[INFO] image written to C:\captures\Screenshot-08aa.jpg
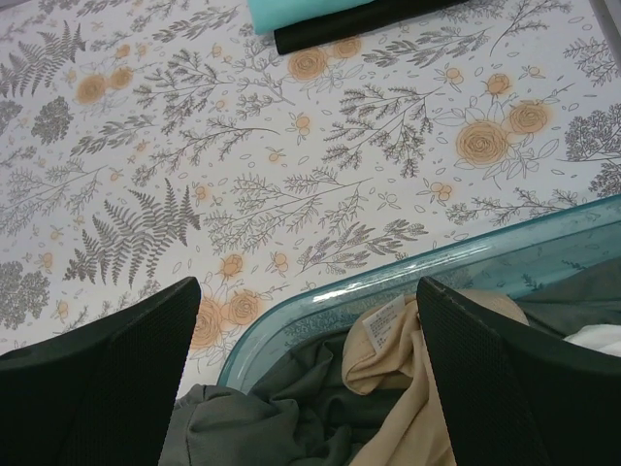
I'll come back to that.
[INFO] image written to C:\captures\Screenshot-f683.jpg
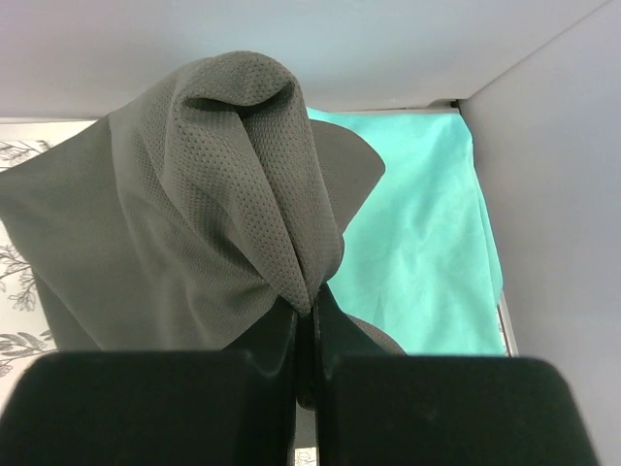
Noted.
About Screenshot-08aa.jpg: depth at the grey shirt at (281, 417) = 199 mm
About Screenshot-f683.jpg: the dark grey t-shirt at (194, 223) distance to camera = 128 mm
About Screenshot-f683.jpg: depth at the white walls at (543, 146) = 343 mm
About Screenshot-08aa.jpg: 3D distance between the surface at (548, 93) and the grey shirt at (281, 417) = 313 mm
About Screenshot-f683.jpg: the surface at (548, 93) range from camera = 331 mm
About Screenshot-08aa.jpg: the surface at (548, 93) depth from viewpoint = 304 mm
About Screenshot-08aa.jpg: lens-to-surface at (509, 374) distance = 80 mm
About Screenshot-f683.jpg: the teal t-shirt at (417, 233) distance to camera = 278 mm
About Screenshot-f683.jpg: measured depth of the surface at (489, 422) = 30 mm
